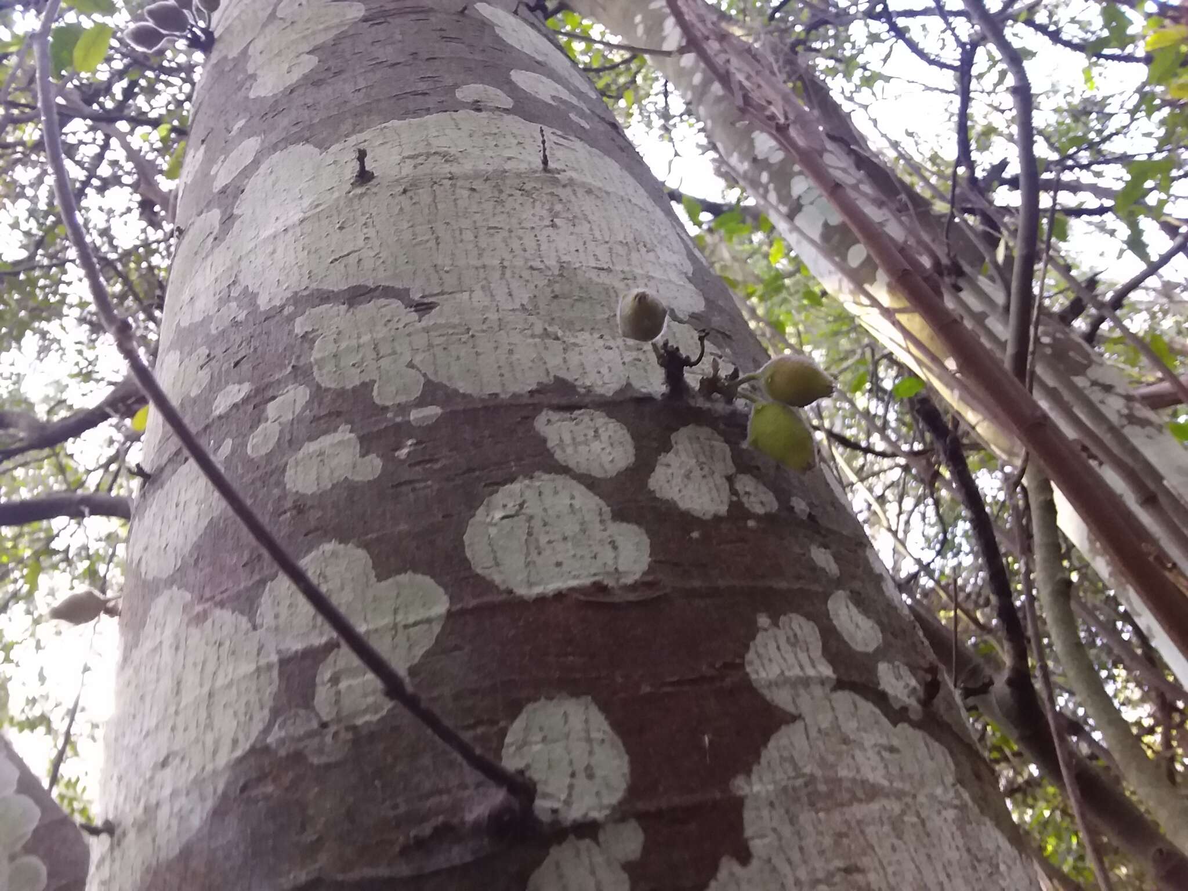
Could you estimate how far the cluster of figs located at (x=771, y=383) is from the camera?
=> 45.2 centimetres
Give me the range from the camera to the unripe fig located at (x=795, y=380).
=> 45.3 centimetres
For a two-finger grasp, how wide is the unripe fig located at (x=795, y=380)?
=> 1.9 centimetres
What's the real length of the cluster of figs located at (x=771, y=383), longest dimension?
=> 8.7 centimetres
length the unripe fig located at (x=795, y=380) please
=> 2.9 centimetres
